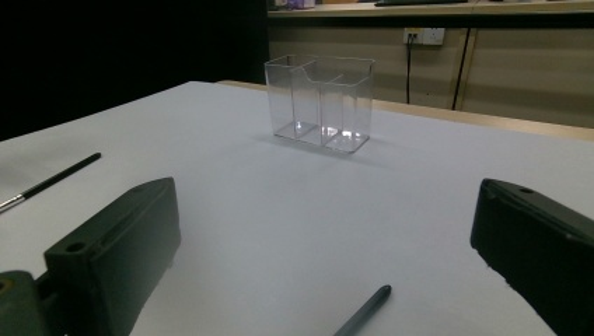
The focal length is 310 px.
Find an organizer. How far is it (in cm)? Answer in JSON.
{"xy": [320, 95], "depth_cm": 35.8}
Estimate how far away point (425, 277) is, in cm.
21.4
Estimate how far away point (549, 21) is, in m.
0.856
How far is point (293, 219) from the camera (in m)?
0.279
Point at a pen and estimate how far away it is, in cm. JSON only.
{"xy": [31, 192], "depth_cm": 34.1}
